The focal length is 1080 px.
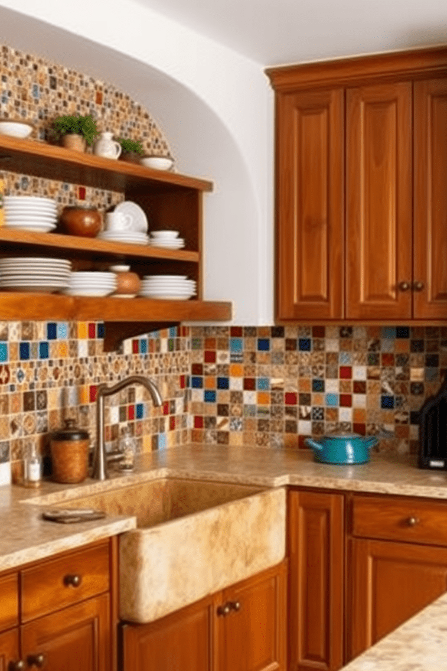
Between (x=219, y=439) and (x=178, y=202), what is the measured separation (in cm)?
104

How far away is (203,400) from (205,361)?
0.54ft

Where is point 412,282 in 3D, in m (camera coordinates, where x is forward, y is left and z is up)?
(3.98, -0.70, 0.19)

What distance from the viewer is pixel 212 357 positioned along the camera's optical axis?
4.59m

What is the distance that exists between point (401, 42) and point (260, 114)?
617 millimetres

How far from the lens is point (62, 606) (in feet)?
9.19

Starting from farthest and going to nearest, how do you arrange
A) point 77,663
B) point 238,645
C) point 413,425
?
1. point 413,425
2. point 238,645
3. point 77,663

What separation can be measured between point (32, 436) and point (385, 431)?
144 centimetres

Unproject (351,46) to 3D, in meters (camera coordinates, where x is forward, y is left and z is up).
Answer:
(3.95, -0.47, 1.05)

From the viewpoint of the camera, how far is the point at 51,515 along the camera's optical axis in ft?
9.84

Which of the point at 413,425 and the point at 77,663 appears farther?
the point at 413,425

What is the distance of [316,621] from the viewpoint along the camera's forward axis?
3853mm

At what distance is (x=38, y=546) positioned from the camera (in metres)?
2.67

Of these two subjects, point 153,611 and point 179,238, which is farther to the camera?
point 179,238

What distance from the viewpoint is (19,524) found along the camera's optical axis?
2.91 metres

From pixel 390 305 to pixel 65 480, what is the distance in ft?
4.50

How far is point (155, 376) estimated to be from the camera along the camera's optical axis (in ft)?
14.4

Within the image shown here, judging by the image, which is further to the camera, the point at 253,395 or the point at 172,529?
the point at 253,395

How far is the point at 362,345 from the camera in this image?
4322 millimetres

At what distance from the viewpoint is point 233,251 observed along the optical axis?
14.0 ft

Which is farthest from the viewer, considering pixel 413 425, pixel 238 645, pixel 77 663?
pixel 413 425

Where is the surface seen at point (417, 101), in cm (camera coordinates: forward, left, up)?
(398, -71, 86)

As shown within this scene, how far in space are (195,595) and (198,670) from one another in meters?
0.27
